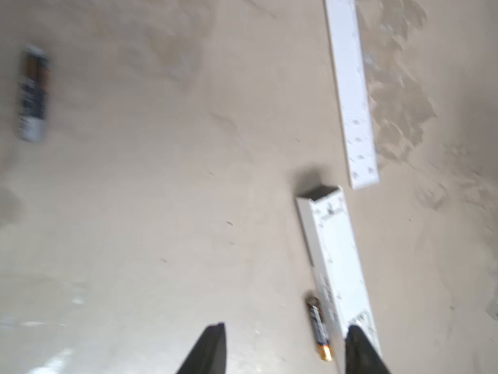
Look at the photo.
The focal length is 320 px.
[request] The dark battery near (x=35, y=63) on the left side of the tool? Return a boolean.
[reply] true
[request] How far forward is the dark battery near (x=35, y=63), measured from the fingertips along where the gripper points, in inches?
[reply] 3.9 inches
